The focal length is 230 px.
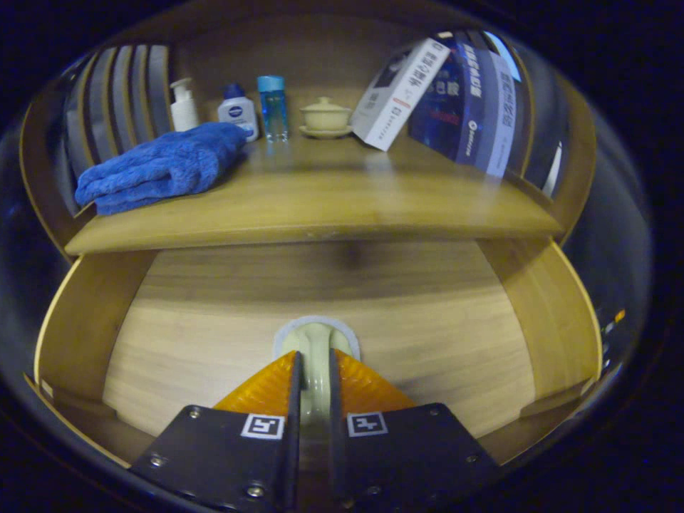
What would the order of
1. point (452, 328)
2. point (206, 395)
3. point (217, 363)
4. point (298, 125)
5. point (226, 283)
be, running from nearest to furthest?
point (206, 395) < point (217, 363) < point (452, 328) < point (226, 283) < point (298, 125)

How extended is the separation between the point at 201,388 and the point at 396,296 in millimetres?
227

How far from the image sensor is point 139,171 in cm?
13.2

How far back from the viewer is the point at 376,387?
9.7cm

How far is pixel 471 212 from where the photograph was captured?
0.183 meters

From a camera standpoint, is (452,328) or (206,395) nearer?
(206,395)

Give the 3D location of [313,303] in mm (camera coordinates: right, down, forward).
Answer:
(-29, 56, 238)

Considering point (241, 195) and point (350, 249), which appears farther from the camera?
point (350, 249)

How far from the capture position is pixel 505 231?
17.5 cm

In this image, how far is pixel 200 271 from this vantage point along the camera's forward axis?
260mm

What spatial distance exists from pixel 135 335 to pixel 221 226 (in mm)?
204

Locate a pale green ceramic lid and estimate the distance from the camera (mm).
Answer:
(316,340), 152 mm

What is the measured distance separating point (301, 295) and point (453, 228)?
0.557ft

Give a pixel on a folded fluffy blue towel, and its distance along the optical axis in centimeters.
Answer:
(161, 167), 13.8 centimeters

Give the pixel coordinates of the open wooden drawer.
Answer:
(83, 313)

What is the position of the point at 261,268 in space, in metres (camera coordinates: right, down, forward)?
(-0.097, 0.017, 0.272)

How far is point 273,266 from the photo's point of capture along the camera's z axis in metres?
0.278

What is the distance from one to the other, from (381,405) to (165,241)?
0.585 ft

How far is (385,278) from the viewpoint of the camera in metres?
0.268

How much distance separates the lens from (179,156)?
0.142m
